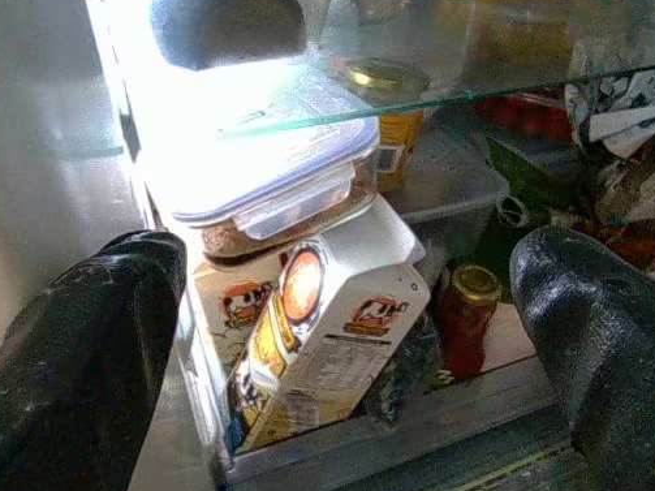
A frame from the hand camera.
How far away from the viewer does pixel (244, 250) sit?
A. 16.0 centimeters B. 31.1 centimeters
B.
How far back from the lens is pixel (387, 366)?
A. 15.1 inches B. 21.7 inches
A.
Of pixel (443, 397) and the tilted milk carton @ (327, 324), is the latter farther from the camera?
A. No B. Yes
A.
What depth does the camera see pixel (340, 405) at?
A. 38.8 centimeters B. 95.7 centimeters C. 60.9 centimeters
A.
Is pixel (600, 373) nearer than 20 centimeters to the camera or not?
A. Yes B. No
A.
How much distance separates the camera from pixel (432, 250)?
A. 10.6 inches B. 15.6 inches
B.
